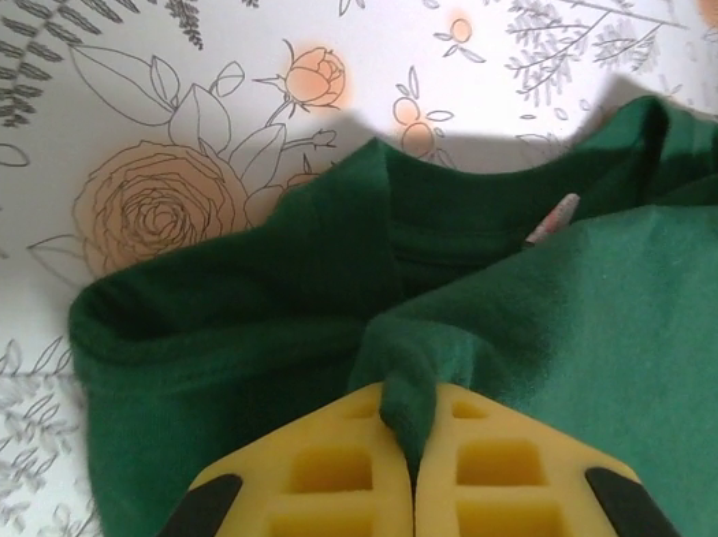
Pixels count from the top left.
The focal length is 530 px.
Input: By how much should the gripper move forward to bring its tips level with the green fabric at 663,331?
Output: 93 mm
Input: How far apart sideways are the gripper tips and the green fabric at 663,331, and in what direction?
Output: 97 mm to the right
